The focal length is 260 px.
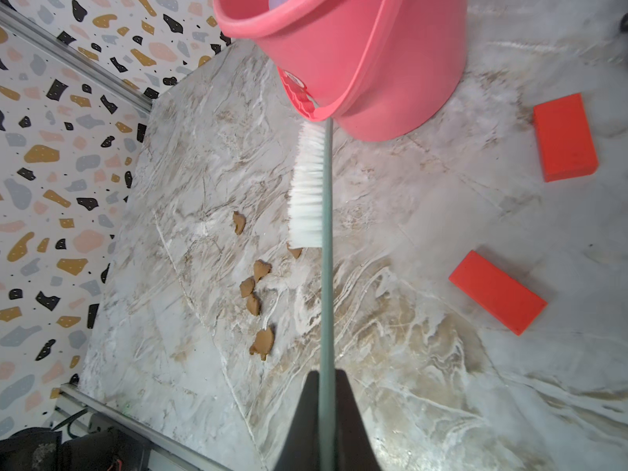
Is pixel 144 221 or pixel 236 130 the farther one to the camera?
pixel 144 221

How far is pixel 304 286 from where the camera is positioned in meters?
0.317

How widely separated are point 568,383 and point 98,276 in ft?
2.980

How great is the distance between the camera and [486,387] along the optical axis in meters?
0.196

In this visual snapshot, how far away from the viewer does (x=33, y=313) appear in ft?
2.032

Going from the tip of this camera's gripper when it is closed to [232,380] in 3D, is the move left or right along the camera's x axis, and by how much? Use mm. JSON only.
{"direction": "left", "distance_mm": 109}

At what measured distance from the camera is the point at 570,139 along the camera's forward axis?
0.191 meters

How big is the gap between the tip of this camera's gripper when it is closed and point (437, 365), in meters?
0.165

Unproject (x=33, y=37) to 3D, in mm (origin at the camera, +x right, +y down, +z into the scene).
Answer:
(-646, -427, 641)

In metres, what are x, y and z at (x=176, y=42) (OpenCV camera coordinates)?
(-0.331, -0.434, 0.653)

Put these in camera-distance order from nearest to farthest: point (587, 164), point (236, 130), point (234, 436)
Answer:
point (587, 164) → point (234, 436) → point (236, 130)

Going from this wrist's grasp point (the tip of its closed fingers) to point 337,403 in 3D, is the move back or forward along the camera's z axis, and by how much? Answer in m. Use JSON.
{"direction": "back", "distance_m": 0.019}

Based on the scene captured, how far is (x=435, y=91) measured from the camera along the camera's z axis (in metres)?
0.246

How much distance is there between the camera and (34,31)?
0.641 metres

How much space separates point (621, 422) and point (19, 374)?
0.937 m

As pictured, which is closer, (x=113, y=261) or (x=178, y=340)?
(x=178, y=340)

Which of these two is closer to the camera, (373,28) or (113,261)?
(373,28)

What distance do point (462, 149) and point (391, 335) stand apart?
0.180 m

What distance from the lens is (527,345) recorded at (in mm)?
188

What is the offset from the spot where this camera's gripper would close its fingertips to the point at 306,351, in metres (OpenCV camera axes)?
(-0.013, 0.069, 0.196)

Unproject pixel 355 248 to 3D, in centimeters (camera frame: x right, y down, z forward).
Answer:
(4.6, 1.3, 29.0)

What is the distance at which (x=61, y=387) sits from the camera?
638 millimetres

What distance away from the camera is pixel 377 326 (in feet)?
0.830

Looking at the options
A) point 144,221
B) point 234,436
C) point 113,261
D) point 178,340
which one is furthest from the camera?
point 113,261

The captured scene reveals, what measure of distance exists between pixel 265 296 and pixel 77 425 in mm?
527

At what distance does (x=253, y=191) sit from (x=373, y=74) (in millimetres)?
273

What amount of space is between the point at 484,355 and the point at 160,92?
37.92 inches
